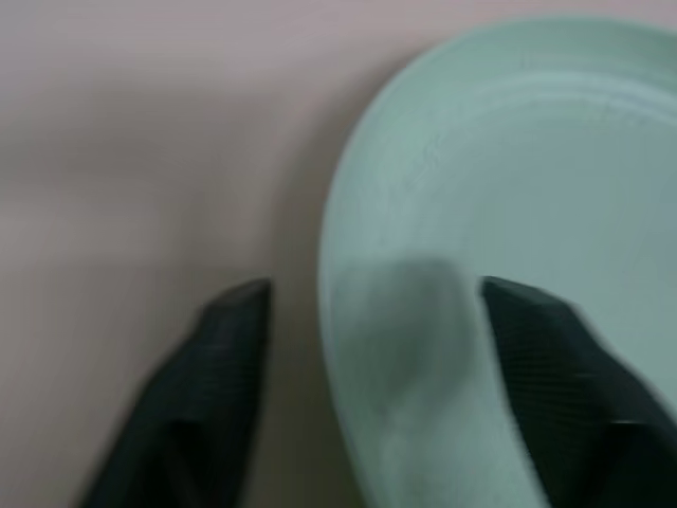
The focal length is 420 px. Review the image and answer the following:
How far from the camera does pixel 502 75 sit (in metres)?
0.138

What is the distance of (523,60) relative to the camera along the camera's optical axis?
13.8cm

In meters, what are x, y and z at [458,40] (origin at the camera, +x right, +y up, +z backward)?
(0.036, 0.066, -0.126)

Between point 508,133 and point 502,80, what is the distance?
1.9 centimetres

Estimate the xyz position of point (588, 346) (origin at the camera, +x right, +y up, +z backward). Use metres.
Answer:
(0.043, -0.016, -0.071)

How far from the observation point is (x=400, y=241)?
116mm

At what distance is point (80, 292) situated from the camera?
94mm

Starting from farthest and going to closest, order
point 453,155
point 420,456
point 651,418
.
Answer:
point 453,155
point 420,456
point 651,418

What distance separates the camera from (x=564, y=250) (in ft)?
0.401

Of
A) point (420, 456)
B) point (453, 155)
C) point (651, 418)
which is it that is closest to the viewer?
point (651, 418)

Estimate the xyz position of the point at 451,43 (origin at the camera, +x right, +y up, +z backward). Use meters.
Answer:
(0.035, 0.066, -0.128)

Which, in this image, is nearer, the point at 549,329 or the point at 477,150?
the point at 549,329

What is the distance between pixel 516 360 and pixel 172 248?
0.082m

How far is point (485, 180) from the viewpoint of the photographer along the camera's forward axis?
0.418ft

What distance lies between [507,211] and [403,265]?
0.038m

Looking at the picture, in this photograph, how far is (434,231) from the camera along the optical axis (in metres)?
0.119

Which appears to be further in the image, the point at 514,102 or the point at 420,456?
the point at 514,102

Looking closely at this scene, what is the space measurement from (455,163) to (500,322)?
5.5 cm

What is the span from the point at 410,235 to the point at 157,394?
0.076 metres

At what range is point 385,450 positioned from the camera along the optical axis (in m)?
0.094

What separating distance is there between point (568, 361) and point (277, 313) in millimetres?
62

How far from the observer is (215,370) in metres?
0.068

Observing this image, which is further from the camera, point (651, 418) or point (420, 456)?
point (420, 456)
